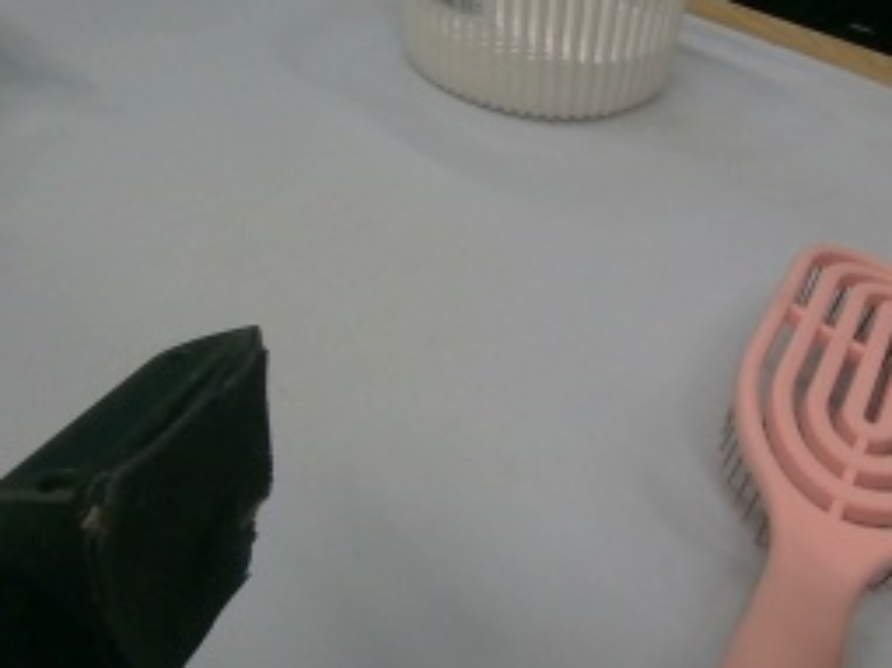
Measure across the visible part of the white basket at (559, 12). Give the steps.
True size ≈ 13.4 cm
Opposite edges: (404, 12), (680, 12)
Apparent size = 680 - 404 = 276 px
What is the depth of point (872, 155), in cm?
36.6
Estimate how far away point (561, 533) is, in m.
0.203
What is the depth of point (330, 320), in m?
0.260
